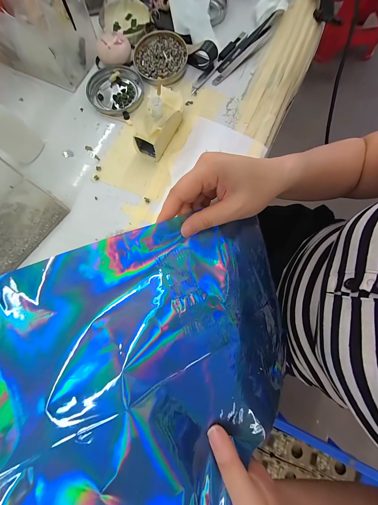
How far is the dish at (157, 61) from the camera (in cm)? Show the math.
Edge pixels: (162, 30), (163, 85)
Physical size ≈ 8.2 cm
Size in the image = √((163 − 162)² + (85 − 30)²) = 55 px
Focal length ≈ 190 px
Distance = focal length × physical size / size in the image = 190 × 8.2 / 55 = 28.3 cm
